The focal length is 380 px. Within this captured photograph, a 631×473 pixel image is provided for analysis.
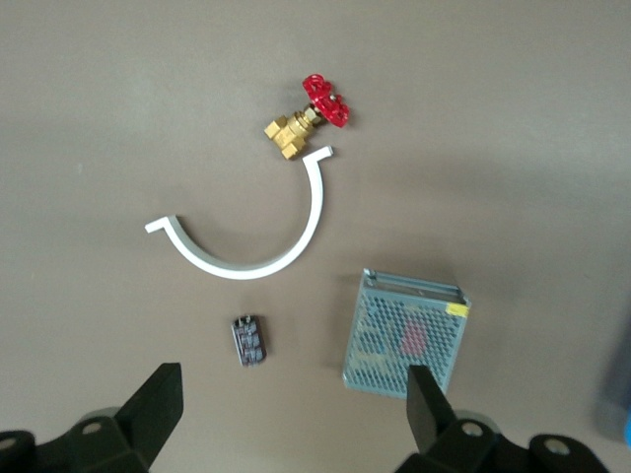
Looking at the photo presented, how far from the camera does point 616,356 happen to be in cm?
39.3

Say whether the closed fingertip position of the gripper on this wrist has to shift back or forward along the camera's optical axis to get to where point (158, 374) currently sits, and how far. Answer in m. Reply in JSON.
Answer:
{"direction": "back", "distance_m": 0.026}

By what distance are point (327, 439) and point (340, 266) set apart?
216mm

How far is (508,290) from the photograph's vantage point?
0.39 m

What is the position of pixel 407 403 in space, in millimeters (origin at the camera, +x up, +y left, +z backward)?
(-63, -34, -147)

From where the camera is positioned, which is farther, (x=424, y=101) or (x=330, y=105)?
(x=424, y=101)

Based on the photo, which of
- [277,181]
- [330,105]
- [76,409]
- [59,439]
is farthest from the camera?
[76,409]

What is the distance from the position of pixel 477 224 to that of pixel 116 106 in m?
0.37

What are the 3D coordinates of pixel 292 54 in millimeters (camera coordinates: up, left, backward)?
(170, 24, -348)

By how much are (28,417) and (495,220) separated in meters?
0.60

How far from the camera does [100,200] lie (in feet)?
1.31

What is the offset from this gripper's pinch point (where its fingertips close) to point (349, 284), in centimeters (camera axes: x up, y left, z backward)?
(1.7, -4.2, -23.5)

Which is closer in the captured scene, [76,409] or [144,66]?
[144,66]

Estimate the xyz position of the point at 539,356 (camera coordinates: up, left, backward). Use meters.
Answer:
(-0.122, -0.234, -0.401)

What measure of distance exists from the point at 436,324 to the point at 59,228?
40.6 cm

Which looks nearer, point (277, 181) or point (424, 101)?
point (424, 101)

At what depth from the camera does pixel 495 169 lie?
358 mm

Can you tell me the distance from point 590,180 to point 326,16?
0.28 metres

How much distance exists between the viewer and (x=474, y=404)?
42.1 centimetres

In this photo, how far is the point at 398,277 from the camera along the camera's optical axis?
0.39 meters

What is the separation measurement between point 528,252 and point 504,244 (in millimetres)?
26

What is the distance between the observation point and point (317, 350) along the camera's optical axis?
1.382ft

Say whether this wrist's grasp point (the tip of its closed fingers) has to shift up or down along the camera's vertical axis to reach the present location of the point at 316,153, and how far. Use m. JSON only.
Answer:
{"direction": "up", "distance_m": 0.141}

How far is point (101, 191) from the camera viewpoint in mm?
396

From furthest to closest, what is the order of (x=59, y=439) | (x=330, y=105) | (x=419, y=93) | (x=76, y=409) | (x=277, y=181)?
(x=76, y=409) > (x=277, y=181) > (x=419, y=93) > (x=330, y=105) > (x=59, y=439)

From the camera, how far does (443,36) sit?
33.4cm

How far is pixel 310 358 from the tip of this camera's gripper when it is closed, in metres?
0.27
